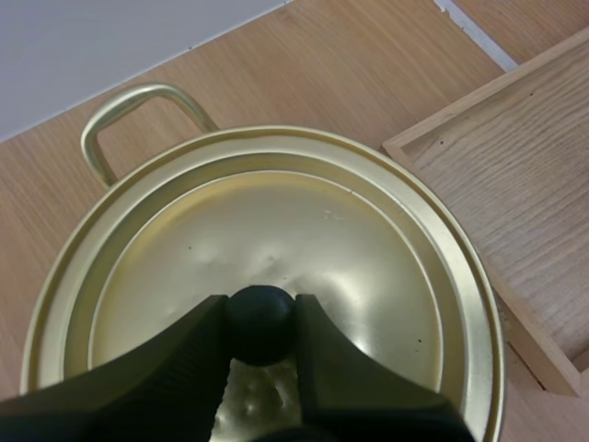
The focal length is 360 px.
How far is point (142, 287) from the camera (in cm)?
14.1
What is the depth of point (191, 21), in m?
0.266
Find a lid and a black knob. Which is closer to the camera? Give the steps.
Lid: pixel (350, 250), depth ≈ 14.3 cm
Black knob: pixel (259, 320), depth ≈ 11.1 cm
Comparison: 11.1 < 14.3
Closer to the camera: black knob
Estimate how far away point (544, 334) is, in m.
0.176
